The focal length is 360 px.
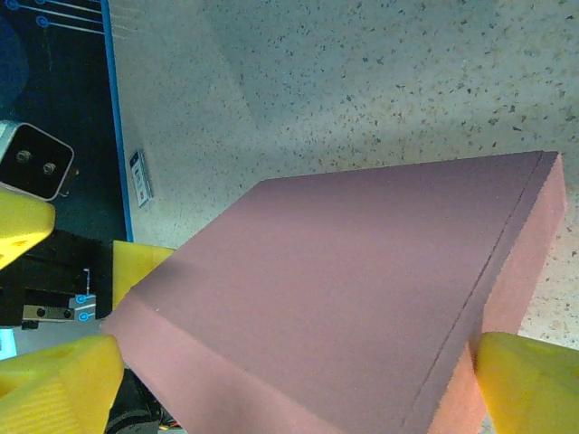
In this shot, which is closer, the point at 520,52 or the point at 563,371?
the point at 563,371

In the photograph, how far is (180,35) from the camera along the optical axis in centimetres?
42.1

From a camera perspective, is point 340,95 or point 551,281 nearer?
point 551,281

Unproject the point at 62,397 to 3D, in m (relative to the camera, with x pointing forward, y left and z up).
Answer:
(0.072, 0.047, -0.036)

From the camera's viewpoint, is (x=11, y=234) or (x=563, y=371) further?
(x=11, y=234)

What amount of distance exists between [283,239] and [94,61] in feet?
2.28

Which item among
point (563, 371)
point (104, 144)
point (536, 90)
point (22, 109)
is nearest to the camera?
point (563, 371)

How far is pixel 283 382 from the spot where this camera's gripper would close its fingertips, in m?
0.01

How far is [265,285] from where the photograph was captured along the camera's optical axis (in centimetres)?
14.3

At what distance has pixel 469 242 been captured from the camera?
0.11m

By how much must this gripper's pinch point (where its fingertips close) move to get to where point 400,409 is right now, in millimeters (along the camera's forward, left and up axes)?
(-13, -23, -8)

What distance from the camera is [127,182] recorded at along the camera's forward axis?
0.65 m

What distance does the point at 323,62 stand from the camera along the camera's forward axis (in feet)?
0.85

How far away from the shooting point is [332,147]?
10.33 inches

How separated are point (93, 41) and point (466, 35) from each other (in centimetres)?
71.2

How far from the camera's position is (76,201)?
66.9 cm

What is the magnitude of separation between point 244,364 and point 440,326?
5.9 centimetres

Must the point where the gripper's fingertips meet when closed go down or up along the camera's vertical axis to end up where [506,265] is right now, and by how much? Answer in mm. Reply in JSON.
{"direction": "up", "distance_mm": 21}

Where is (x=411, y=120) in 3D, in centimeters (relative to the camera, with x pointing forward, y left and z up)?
(21.2, -7.2, 6.0)

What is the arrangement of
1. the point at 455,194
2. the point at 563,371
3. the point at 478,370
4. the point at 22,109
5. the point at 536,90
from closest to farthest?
1. the point at 563,371
2. the point at 478,370
3. the point at 455,194
4. the point at 536,90
5. the point at 22,109

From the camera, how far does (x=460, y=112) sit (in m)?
0.19

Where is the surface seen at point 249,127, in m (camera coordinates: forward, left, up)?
(0.337, 0.040, 0.089)

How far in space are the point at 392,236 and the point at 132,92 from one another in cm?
56.8

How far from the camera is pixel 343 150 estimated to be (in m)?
0.26

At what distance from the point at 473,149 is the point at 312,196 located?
0.294 feet

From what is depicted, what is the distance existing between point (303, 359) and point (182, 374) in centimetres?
5.3

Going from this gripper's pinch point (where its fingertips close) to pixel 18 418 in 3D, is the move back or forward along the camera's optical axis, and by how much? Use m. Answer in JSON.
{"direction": "back", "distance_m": 0.032}
